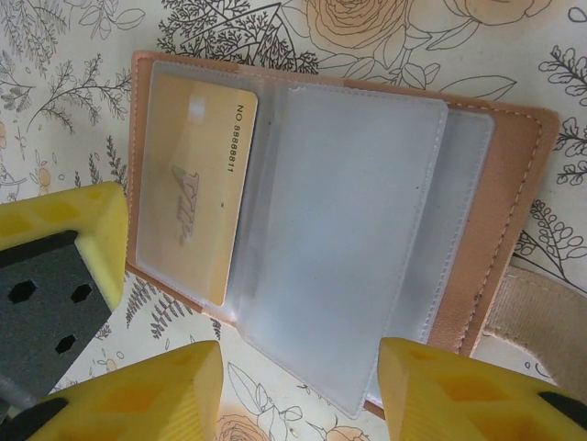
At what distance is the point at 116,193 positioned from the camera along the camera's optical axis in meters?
0.121

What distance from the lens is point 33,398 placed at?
103mm

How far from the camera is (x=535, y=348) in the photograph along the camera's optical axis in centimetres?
9.9

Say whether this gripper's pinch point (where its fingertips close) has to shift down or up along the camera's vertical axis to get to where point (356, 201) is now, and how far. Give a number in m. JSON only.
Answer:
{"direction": "up", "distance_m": 0.041}

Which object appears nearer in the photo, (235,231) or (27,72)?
(235,231)

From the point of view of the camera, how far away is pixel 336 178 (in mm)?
113

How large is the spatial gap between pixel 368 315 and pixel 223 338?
0.076m

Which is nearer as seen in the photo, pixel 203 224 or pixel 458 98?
pixel 458 98

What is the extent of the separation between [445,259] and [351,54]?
71mm

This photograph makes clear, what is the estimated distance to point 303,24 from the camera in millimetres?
121

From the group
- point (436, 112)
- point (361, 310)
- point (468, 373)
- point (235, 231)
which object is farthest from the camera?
point (235, 231)

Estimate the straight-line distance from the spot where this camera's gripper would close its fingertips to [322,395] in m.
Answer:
0.049

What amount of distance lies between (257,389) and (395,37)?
145 millimetres

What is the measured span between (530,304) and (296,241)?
0.072m

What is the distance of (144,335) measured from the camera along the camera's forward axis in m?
0.190

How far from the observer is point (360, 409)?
0.404ft

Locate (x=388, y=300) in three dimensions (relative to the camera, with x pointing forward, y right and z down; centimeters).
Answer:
(11.3, 2.9, 2.6)

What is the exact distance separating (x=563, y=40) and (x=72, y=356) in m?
0.162

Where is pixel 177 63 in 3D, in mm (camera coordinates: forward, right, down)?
(149, -50, -65)

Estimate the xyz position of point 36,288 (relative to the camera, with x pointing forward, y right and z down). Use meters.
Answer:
(0.089, -0.065, 0.017)

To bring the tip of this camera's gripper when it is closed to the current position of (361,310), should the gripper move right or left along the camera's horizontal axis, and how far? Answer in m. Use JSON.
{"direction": "right", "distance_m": 0.020}

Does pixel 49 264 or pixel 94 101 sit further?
pixel 94 101

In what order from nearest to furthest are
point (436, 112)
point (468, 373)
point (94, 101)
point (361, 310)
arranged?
point (468, 373), point (436, 112), point (361, 310), point (94, 101)

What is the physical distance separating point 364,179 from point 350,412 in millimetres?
81

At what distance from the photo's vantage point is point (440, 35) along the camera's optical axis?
10.1 centimetres

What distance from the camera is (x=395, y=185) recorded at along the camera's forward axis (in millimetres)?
105

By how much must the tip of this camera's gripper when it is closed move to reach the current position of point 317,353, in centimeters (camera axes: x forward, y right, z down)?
(3.5, 0.7, 1.2)
